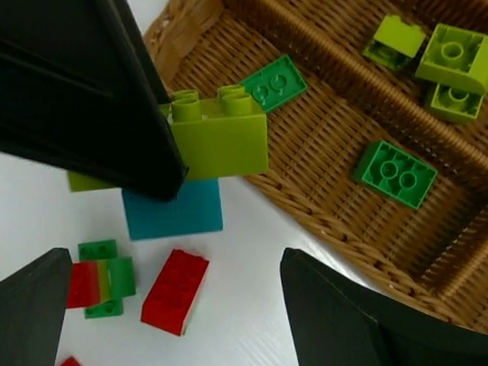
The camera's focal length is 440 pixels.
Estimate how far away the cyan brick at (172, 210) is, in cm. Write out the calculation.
Real size ~ 3.1 cm
Opposite edges: (125, 216), (220, 204)
Size in the image = sqrt((220 - 125)**2 + (216 - 204)**2) = 96 px
Distance from the camera = focal length * real size / size in the image = 440 * 3.1 / 96 = 14.2 cm
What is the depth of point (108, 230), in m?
0.373
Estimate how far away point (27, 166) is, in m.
0.391
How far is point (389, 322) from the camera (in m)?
0.083
